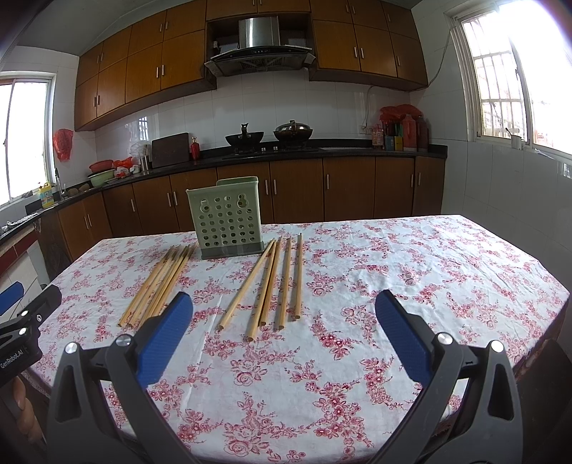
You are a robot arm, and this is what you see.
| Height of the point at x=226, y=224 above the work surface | 6.7 cm. |
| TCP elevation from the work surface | 12.0 cm. |
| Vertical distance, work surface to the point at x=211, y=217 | 8.3 cm. |
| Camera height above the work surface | 20.5 cm. |
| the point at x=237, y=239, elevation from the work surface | 3.2 cm. |
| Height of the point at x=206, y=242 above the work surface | 3.4 cm. |
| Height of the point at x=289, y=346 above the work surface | 0.0 cm. |
